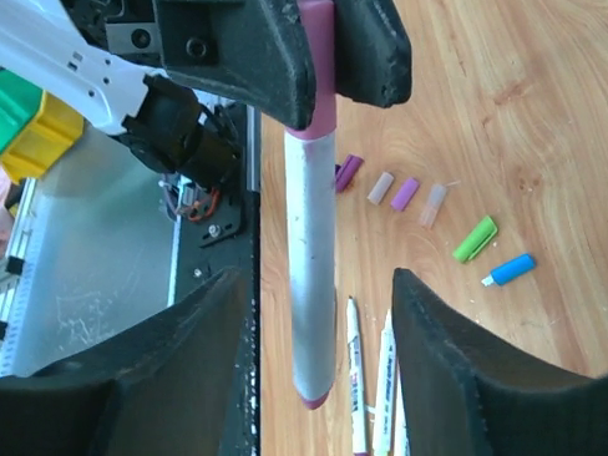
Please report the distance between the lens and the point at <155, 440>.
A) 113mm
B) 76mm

B

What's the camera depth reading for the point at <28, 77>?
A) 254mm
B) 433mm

B

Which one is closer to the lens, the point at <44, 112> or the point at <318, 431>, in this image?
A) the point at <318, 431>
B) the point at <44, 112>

A

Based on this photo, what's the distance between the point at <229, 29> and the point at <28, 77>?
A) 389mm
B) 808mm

A

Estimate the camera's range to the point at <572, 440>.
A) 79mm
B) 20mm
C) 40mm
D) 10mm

C

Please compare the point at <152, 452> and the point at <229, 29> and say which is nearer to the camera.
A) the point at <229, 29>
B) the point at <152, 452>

B

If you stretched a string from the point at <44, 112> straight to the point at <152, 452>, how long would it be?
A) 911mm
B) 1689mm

A

